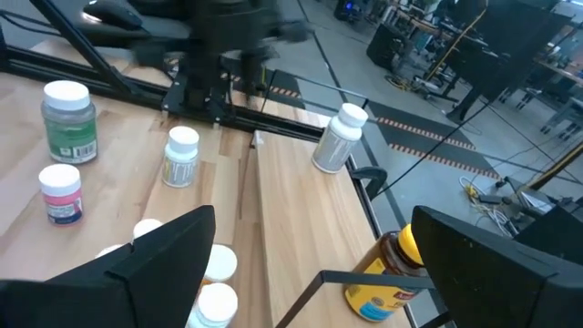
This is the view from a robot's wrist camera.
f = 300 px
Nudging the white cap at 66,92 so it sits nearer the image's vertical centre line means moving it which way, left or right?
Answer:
Right.
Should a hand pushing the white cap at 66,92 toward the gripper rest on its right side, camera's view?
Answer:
No.
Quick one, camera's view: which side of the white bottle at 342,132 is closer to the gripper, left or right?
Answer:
Left.
